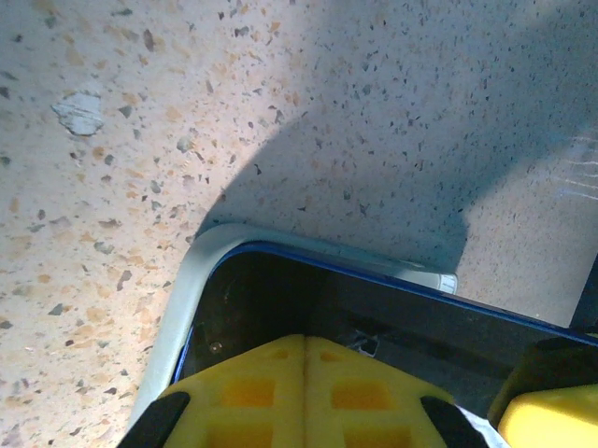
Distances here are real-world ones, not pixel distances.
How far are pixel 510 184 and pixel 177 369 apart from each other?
0.217 metres

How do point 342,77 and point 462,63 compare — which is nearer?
point 342,77

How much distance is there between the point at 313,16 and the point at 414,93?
5.5 centimetres

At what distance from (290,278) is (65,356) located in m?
0.053

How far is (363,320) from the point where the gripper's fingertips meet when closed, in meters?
0.020

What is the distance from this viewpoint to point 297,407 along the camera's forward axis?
0.195 ft

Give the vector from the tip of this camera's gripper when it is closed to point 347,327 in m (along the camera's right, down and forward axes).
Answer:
(0.012, -0.006, 0.007)

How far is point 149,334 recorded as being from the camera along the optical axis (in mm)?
91

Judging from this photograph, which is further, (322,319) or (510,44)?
(510,44)

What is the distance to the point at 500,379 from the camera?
122 mm

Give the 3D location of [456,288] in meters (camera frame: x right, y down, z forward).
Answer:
(0.088, 0.036, 0.201)

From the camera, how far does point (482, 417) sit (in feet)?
0.408

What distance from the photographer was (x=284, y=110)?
3.90 inches

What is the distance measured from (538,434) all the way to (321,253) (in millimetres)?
85

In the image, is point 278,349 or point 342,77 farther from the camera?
point 342,77

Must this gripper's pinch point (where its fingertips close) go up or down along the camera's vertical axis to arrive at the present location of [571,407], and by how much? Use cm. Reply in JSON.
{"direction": "down", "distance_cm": 2.0}

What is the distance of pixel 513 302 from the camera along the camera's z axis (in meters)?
0.300

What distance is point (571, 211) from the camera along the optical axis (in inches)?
13.58

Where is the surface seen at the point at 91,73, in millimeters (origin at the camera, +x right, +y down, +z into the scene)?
(-39, -28, 68)

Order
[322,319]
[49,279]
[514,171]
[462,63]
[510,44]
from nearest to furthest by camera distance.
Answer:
[49,279], [322,319], [462,63], [510,44], [514,171]

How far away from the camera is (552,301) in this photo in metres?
0.402

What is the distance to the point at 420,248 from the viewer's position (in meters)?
0.170

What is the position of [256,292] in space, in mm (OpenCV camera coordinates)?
(-10, 17, 89)

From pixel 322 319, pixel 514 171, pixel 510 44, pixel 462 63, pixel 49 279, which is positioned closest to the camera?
pixel 49 279

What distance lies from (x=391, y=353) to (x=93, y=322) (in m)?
0.079

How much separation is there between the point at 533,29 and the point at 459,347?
0.563 feet

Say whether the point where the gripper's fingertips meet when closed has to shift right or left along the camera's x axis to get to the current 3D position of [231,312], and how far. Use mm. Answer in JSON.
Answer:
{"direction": "left", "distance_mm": 18}
